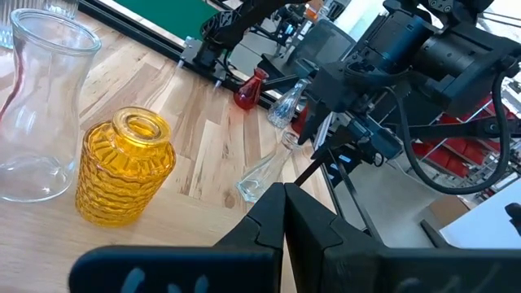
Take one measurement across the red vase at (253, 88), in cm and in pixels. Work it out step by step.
True size ≈ 10.7 cm
Edge pixels: (238, 106), (266, 74)
Apparent size = √((266 − 238)² + (106 − 74)²) = 43 px
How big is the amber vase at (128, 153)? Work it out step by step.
True size ≈ 10.8 cm
Edge pixels: (119, 225), (134, 107)
Apparent size = √((134 − 119)² + (225 − 107)²) = 119 px
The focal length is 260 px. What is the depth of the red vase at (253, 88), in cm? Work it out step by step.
Distance = focal length × true size / apparent size = 260 × 10.7 / 43 = 64.7 cm
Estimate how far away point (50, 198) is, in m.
0.227
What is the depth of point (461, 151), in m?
3.908
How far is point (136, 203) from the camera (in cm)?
22.7
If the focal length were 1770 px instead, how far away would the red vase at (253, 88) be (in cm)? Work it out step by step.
Distance = focal length × true size / apparent size = 1770 × 10.7 / 43 = 440.4 cm
